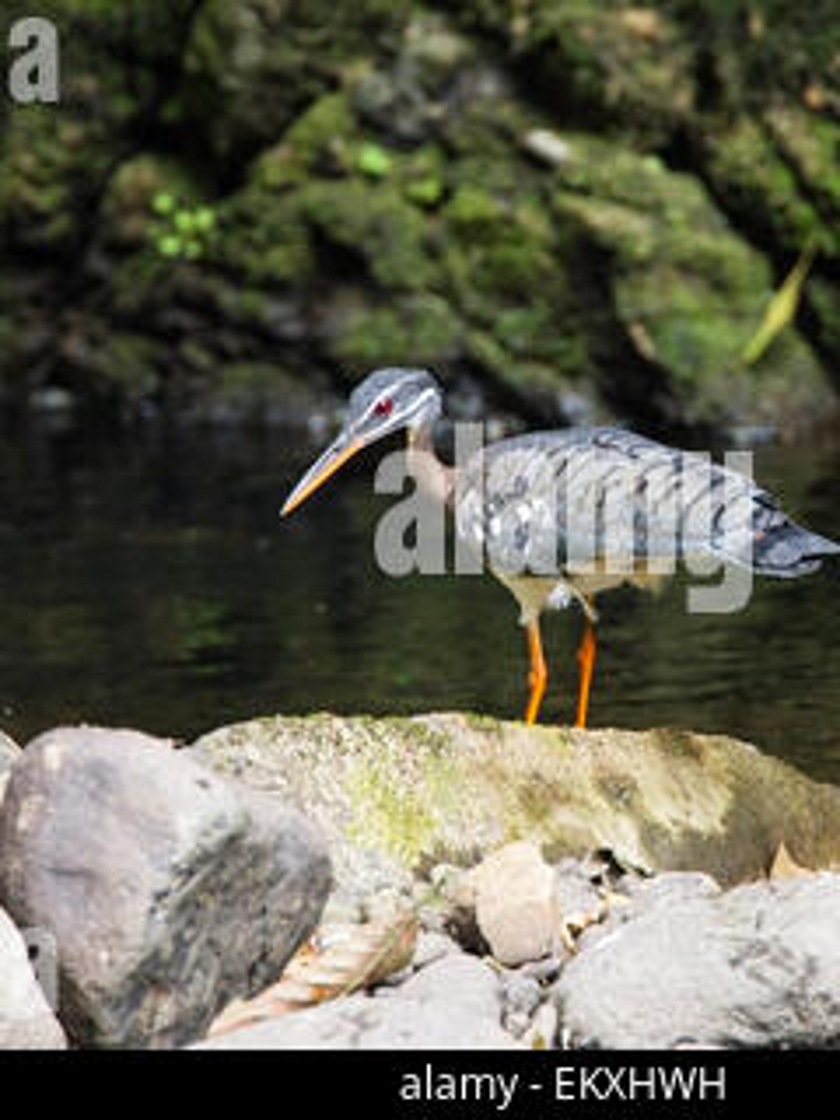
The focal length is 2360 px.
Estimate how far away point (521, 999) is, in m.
5.00
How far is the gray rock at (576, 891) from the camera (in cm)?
548.8
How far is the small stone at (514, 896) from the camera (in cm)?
514.8
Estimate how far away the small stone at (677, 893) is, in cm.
553.1
